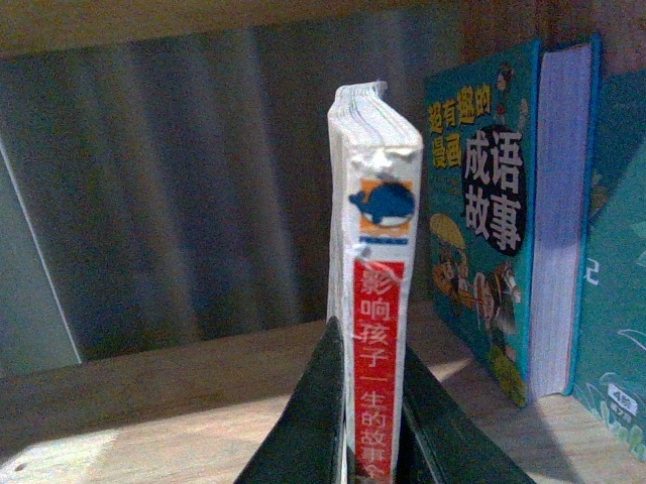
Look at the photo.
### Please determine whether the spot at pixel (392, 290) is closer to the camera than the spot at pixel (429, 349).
Yes.

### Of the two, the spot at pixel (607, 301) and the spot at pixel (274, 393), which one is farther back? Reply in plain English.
My answer is the spot at pixel (274, 393).

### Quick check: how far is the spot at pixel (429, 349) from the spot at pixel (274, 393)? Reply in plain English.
approx 15.1 cm

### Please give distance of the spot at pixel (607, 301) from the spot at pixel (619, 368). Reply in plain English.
Estimated: 4.2 cm.

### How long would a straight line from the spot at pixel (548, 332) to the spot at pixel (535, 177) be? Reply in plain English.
approx 11.1 cm

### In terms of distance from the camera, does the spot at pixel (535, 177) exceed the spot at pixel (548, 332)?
No.

